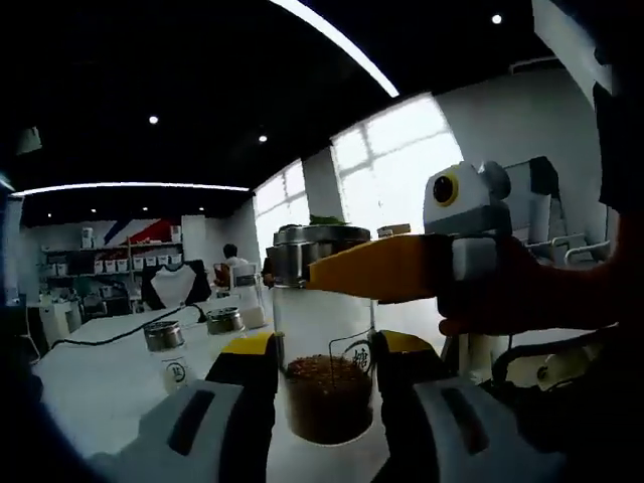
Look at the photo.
farther-by point column 186, row 236 vs point column 318, row 201 - 1.13 meters
point column 469, row 136 z distance from camera - 1.74 meters
point column 351, row 194 z distance from camera - 2.86 meters
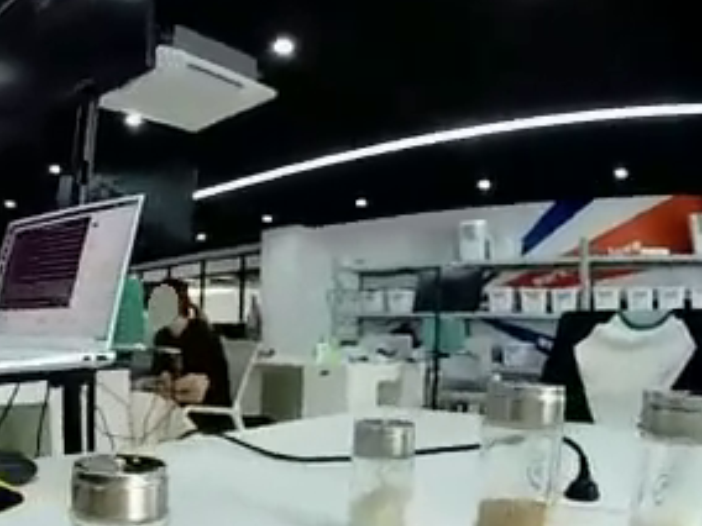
farther-by point column 169, row 238 vs point column 127, row 60 - 1.32 meters
point column 500, row 149 z distance from camera - 5.12 meters
point column 248, row 349 z distance from camera - 2.59 meters
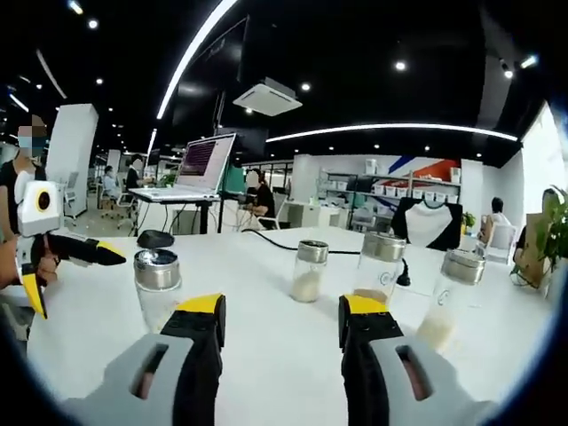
farther-by point column 373, row 202 vs point column 407, row 189 - 0.82 meters
point column 336, row 178 z distance from camera - 5.52 meters
point column 277, row 238 z distance from camera - 0.64 meters
